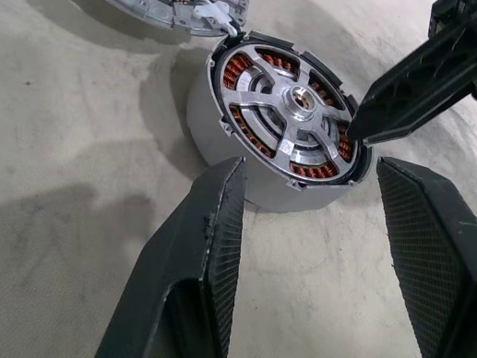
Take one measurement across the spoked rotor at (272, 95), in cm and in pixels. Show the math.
Real size ~ 7.5 cm
Edge pixels: (230, 53), (348, 171)
Size in the image = sqrt((348 - 230)**2 + (171 - 53)**2) = 167 px
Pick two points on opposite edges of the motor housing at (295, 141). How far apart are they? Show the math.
Real size ~ 8.1 cm
Edge pixels: (207, 59), (347, 189)
Size in the image = sqrt((347 - 207)**2 + (189 - 59)**2) = 191 px
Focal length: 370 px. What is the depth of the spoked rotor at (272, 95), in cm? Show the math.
Depth = focal length * real size / size in the image = 370 * 7.5 / 167 = 16.6 cm
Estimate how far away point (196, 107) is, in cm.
14.9
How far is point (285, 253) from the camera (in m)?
0.148
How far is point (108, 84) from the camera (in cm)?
14.5
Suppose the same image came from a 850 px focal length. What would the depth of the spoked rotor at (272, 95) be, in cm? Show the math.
Depth = focal length * real size / size in the image = 850 * 7.5 / 167 = 38.2 cm
